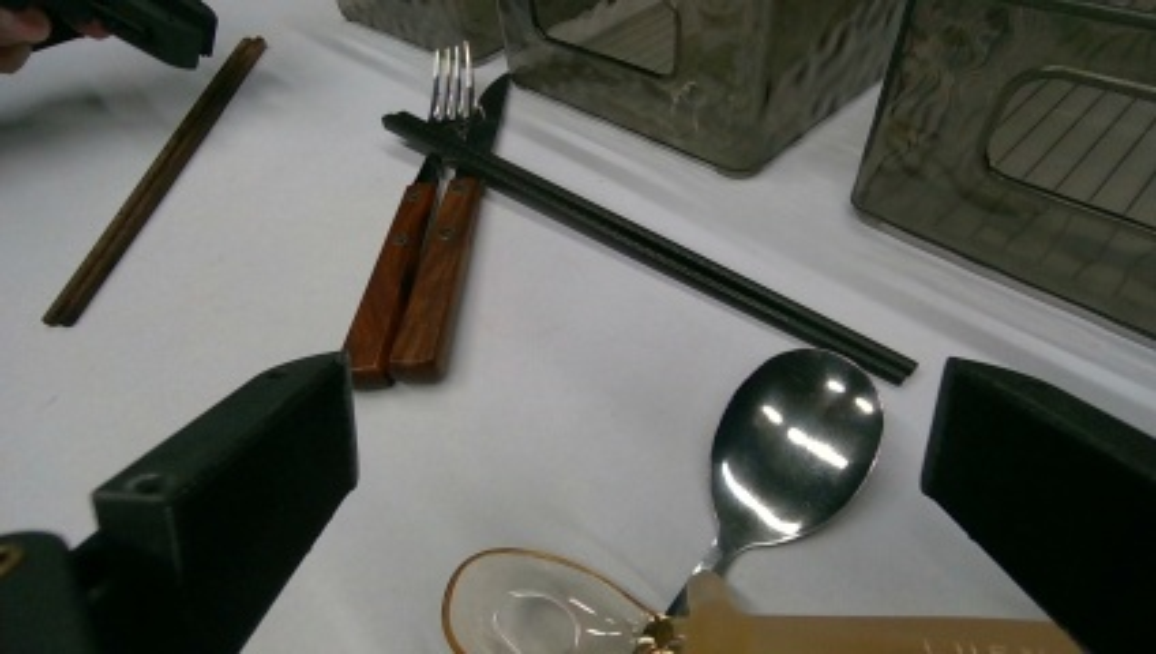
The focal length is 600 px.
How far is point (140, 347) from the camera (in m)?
0.208
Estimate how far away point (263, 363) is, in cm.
19.5
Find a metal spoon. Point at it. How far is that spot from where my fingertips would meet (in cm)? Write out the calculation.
Where the fingertips would meet: at (624, 361), depth ≈ 11.2 cm
Metal spoon: at (800, 429), depth ≈ 14.2 cm
Ahead = object depth - fingertip depth = 14.2 - 11.2 = 3.0 cm
Right of the fingertips ≈ 4.5 cm
Down from the fingertips ≈ 1.8 cm
Total distance = sqrt(ahead^2 + right^2 + down^2) = sqrt(3.0^2 + 4.5^2 + 1.8^2) = 5.7 cm
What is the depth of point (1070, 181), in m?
0.204
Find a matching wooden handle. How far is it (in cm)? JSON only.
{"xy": [372, 336], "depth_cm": 18.2}
